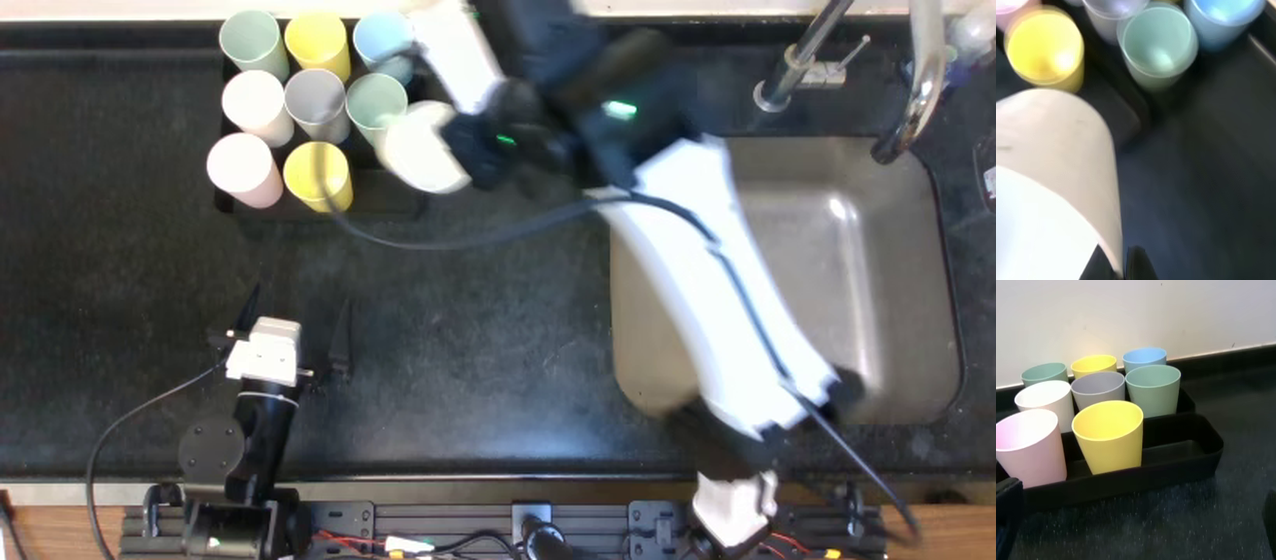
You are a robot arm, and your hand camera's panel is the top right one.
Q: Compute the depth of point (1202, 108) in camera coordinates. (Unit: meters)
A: Close to 0.413 m.
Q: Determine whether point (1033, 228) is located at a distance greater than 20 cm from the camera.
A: Nope.
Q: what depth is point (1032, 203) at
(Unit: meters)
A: About 0.127 m from the camera.
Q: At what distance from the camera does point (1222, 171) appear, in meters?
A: Somewhere near 0.402 m.
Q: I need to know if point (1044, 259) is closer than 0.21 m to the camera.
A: Yep.
